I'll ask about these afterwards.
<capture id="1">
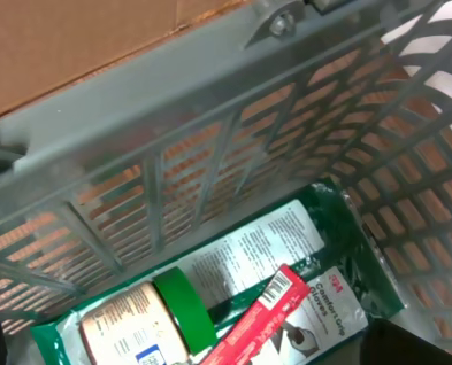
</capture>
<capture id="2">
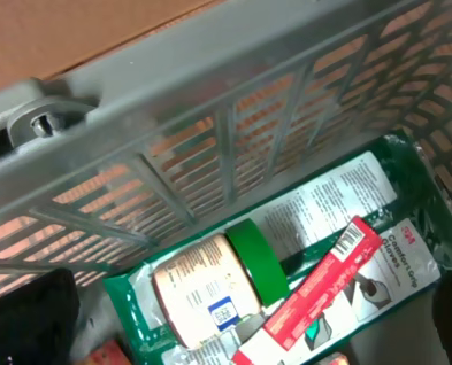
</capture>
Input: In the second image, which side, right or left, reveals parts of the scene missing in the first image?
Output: Left
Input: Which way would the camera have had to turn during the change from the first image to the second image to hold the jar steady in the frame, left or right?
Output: Right
